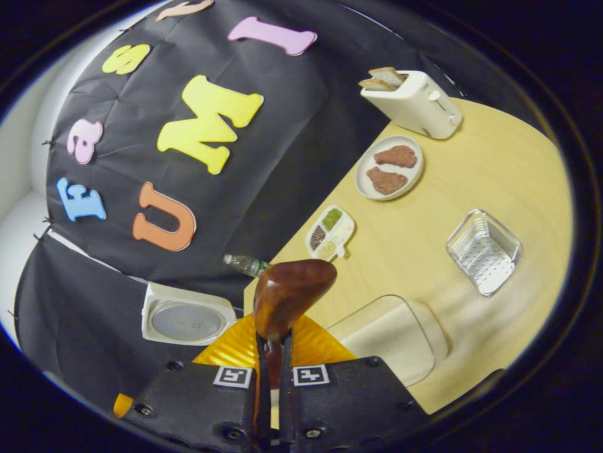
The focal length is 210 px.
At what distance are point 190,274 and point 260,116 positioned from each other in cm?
83.5

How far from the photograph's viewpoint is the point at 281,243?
34.34 inches

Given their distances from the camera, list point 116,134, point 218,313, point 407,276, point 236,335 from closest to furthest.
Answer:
point 236,335 < point 407,276 < point 218,313 < point 116,134

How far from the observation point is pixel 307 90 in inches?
20.78

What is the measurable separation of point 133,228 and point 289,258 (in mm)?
723

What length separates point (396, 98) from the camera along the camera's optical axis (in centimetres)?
29.4

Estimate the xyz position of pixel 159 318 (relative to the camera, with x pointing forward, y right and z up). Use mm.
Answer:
(350, -332, -255)

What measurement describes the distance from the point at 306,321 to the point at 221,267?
2.858 ft

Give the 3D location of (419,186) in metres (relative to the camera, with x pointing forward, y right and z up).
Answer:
(0.391, 0.270, 0.101)

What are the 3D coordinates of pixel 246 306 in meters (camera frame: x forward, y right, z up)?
(0.855, -0.247, -0.429)

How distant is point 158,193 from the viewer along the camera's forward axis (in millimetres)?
673

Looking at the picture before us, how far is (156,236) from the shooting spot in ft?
2.418

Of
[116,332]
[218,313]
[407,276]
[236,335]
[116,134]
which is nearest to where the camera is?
[236,335]

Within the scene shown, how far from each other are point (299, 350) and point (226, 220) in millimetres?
772

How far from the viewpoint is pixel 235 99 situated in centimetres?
52.8

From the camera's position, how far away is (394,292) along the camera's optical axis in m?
0.341

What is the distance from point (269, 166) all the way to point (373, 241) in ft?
1.502

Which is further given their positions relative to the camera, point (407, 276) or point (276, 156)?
point (276, 156)

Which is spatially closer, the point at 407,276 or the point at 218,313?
the point at 407,276

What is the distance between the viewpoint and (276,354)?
8.6cm

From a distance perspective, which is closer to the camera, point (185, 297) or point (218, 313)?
point (185, 297)

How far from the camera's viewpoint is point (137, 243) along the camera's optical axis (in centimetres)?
71.0

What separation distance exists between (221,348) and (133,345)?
4.604 ft
